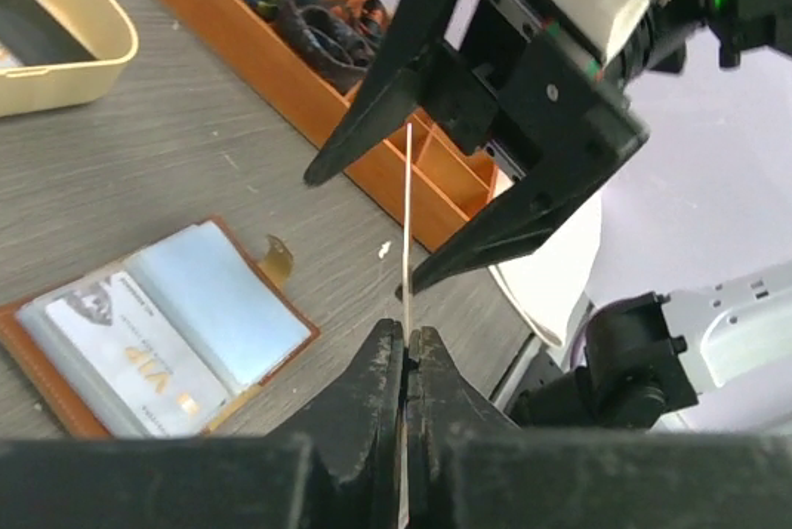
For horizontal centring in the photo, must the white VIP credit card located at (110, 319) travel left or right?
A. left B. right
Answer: B
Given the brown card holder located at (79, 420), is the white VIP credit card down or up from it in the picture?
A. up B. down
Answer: A
